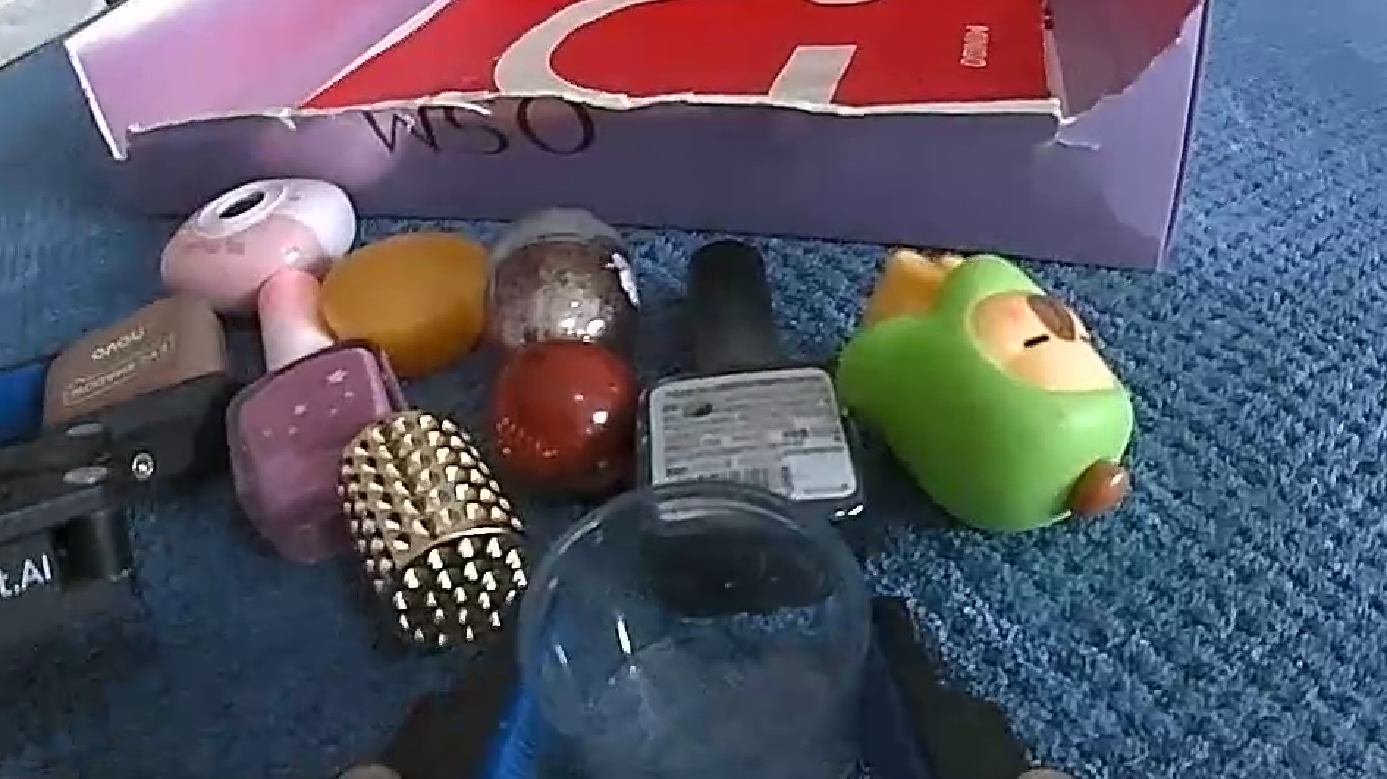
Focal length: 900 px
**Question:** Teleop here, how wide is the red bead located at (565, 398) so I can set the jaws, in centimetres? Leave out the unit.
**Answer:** 2.4

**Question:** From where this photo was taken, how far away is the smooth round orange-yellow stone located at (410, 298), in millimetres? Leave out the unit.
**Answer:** 180

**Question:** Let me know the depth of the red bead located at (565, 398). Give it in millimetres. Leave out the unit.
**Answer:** 146

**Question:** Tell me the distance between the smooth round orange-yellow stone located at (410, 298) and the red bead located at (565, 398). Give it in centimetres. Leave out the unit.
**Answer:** 5.5

